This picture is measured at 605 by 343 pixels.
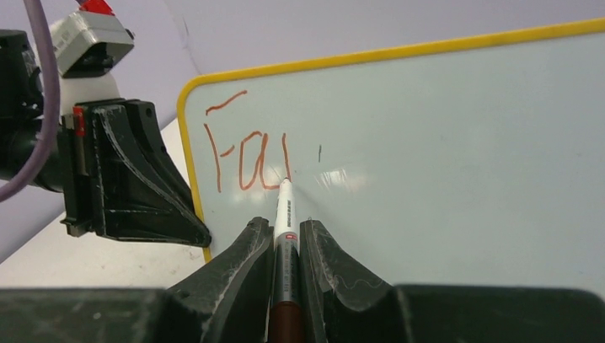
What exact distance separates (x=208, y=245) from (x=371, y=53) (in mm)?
179

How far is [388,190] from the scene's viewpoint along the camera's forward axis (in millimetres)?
222

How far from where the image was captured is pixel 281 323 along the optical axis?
0.306 ft

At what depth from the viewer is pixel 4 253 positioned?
0.640m

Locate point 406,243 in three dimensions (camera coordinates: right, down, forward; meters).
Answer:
(0.064, 0.044, 0.226)

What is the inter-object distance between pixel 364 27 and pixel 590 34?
0.449m

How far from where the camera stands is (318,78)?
222 millimetres

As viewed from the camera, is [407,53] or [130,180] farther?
[130,180]

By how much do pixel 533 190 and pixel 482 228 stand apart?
33 mm

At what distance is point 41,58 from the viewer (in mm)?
173

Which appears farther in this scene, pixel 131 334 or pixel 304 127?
pixel 304 127

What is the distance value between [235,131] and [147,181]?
7.7cm

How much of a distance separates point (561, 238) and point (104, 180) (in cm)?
28.8

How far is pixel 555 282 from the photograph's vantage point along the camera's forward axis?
0.647 ft

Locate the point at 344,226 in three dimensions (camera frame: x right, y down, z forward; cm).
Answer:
(2.7, 3.6, 23.9)

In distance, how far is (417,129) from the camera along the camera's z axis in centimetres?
20.8

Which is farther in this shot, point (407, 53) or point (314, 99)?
point (314, 99)

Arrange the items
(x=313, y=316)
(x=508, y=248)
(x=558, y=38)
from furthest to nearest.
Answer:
(x=508, y=248), (x=558, y=38), (x=313, y=316)

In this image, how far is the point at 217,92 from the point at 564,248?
8.79 inches

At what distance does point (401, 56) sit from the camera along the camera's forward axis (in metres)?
0.202

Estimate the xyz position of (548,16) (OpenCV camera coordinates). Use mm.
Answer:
(295, -185, 445)

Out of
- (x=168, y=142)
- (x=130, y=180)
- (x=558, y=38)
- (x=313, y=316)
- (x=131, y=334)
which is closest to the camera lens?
(x=131, y=334)

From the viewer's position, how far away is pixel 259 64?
0.776m
